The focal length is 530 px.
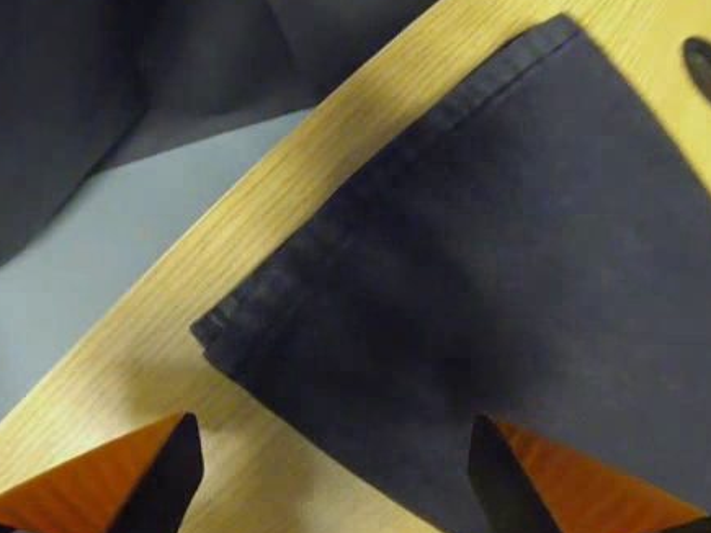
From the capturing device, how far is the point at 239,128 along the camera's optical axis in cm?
94.2

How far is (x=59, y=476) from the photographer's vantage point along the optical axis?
0.10 meters

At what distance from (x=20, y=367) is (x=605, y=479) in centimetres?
103.3

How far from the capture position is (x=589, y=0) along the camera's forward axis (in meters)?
0.19

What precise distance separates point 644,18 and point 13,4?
46.6 centimetres

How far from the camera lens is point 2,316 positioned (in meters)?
0.84

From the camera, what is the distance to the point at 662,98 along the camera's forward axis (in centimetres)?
19.0

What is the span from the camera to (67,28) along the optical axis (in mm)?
404

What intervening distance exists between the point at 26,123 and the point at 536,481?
620 mm

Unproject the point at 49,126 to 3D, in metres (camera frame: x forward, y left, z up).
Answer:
(0.538, 0.374, 0.185)

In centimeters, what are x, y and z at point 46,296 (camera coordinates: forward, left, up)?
(86.6, 58.0, -7.9)

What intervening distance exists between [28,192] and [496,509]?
2.503 feet

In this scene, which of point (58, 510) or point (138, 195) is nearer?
point (58, 510)

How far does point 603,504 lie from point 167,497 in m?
0.10

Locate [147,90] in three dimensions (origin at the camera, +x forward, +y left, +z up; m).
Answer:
(0.637, 0.285, 0.268)

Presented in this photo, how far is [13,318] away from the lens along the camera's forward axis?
33.41 inches

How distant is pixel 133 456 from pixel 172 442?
1.5cm

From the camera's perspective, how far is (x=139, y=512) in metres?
0.10

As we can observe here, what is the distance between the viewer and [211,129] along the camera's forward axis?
2.952 feet

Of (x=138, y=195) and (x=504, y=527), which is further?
(x=138, y=195)
